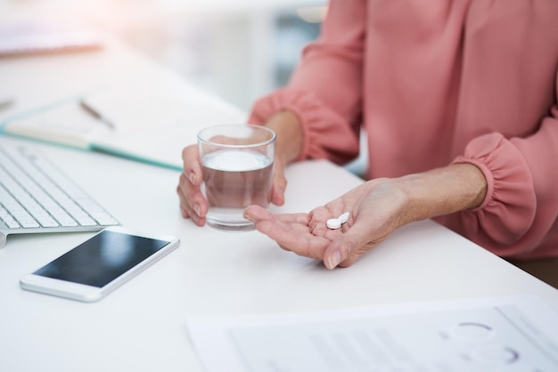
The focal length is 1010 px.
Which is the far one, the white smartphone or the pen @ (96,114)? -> the pen
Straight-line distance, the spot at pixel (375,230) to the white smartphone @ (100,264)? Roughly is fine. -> 26 centimetres
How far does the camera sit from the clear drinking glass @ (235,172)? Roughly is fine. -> 100 centimetres
